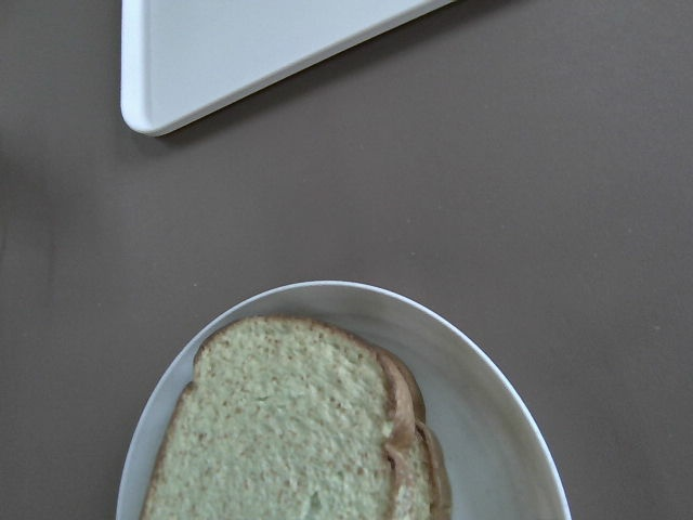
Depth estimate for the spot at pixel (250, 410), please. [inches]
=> I'd estimate 9 inches.
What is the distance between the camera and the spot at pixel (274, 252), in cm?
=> It's roughly 27 centimeters from the lens.
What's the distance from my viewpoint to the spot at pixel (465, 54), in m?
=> 0.25 meters from the camera.
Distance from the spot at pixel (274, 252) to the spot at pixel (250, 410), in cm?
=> Estimated: 9 centimeters.
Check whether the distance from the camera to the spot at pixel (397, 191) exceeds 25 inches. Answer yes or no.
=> no
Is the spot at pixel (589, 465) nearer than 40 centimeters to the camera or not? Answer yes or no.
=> yes
